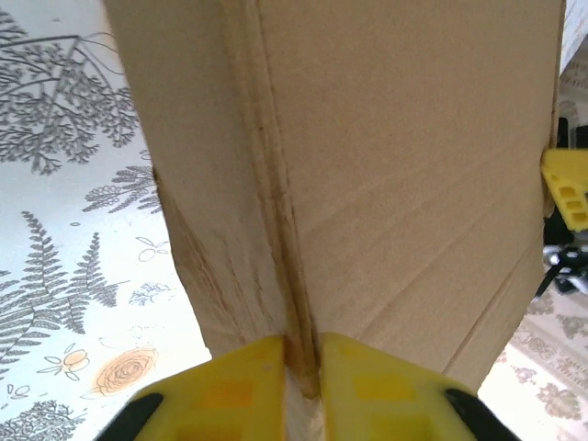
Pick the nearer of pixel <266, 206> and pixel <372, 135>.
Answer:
pixel <266, 206>
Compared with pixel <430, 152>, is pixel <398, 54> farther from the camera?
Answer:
no
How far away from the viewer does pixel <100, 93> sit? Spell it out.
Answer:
twelve centimetres
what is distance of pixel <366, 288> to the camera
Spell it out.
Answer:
fourteen centimetres
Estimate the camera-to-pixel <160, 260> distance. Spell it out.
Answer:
nineteen centimetres
